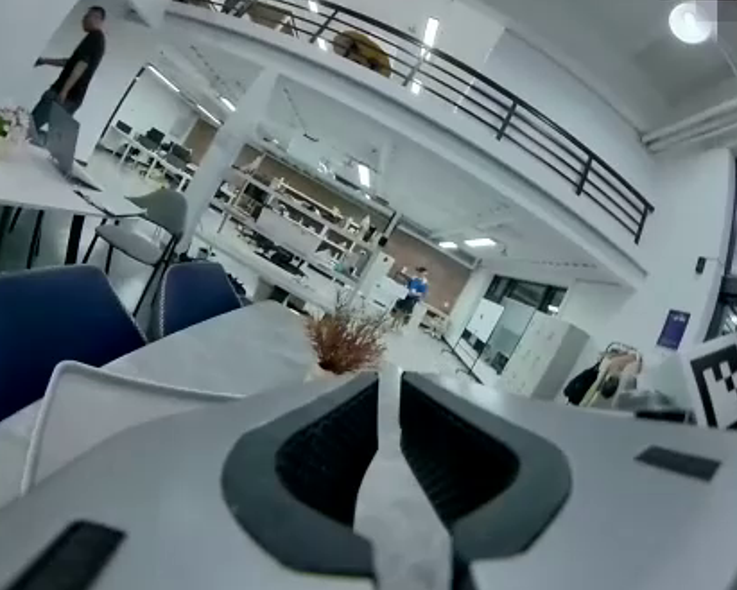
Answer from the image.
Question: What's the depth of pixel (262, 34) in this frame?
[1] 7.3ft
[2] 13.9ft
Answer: 1

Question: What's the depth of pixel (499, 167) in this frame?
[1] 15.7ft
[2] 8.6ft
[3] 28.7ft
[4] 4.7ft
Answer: 2

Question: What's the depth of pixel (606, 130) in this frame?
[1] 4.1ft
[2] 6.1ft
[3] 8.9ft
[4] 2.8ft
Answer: 3

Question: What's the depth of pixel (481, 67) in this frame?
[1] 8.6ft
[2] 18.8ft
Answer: 1

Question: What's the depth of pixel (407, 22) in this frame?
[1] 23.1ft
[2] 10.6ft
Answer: 2

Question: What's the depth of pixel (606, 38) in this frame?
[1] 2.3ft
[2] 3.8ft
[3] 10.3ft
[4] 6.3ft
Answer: 4

